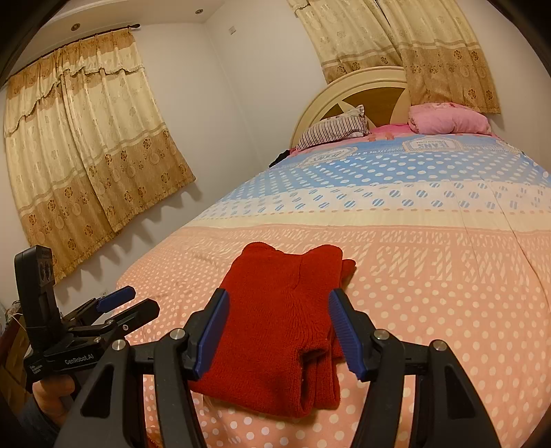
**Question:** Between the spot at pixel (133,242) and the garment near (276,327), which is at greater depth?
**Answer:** The spot at pixel (133,242).

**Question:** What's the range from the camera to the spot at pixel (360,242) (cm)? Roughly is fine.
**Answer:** 37cm.

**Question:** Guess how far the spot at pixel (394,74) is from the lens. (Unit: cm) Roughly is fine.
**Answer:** 111cm.

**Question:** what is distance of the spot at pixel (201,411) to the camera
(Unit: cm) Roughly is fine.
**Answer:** 21cm.

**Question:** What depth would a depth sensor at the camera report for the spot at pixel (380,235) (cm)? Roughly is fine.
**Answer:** 36cm.

